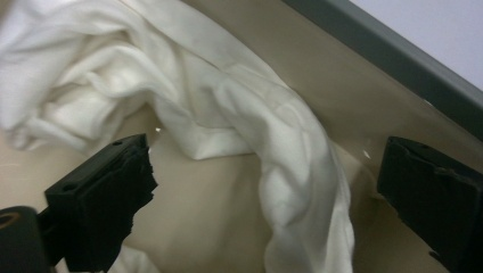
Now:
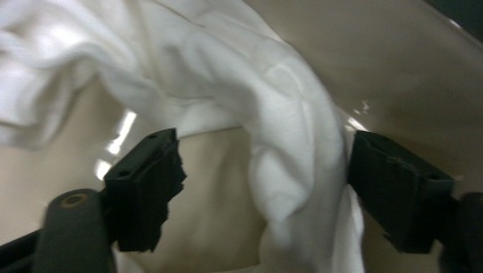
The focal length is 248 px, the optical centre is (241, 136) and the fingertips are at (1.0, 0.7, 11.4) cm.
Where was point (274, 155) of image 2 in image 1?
[279, 171]
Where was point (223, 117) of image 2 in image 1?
[240, 144]
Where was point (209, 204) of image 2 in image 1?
[221, 215]
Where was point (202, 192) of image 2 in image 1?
[217, 206]
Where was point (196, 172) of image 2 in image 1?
[214, 188]
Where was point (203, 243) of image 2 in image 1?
[213, 248]
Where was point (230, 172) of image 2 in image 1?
[242, 190]
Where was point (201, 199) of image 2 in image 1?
[215, 212]
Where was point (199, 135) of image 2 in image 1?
[220, 158]
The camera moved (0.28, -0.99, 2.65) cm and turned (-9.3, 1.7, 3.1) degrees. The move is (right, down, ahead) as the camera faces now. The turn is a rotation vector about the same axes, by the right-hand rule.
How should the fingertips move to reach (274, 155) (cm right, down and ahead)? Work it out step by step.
Same point in image 1: (279, 171)
Lens distortion: small
With the camera's turn undone = (279, 171) rotated by (9.3, -1.7, -3.1) degrees = (272, 129)
Shift in y = 129 - 155 = -26 px
Pixels from centre = 129 - 136 = -7 px
Depth = (focal length * move down - pixels from centre * move ahead) / shift = (248 * (-0.99) - (-7) * 2.65) / (-26) = (-245.52 - (-18.55)) / (-26) = -226.97 / (-26) = 8.7 cm
Right of the camera = (x - centre x) * depth / focal length = (274 - 241) * 8.7 / 248 = 1.2 cm
Down from the camera = (y - centre y) * depth / focal length = (155 - 136) * 8.7 / 248 = 0.7 cm
From the fingertips = (right, down, depth) - fingertips = (1.2, 0.7, 8.7) - (1.0, 0.7, 11.4) = (0.2, 0.0, -2.7) cm
Would the fingertips close on that exact spot? yes
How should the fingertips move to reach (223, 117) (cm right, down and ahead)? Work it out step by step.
Same point in image 1: (240, 144)
Lens distortion: small
With the camera's turn undone = (240, 144) rotated by (9.3, -1.7, -3.1) degrees = (232, 104)
Shift in y = 104 - 117 = -13 px
Pixels from centre = 104 - 136 = -32 px
Depth = (focal length * move down - pixels from centre * move ahead) / shift = (248 * (-0.99) - (-32) * 2.65) / (-13) = (-245.52 - (-84.8)) / (-13) = -160.72 / (-13) = 12.4 cm
Right of the camera = (x - centre x) * depth / focal length = (223 - 241) * 12.4 / 248 = -0.9 cm
Down from the camera = (y - centre y) * depth / focal length = (117 - 136) * 12.4 / 248 = -0.9 cm
From the fingertips = (right, down, depth) - fingertips = (-0.9, -0.9, 12.4) - (1.0, 0.7, 11.4) = (-1.9, -1.6, 1.0) cm
Would the fingertips close on that exact spot? no
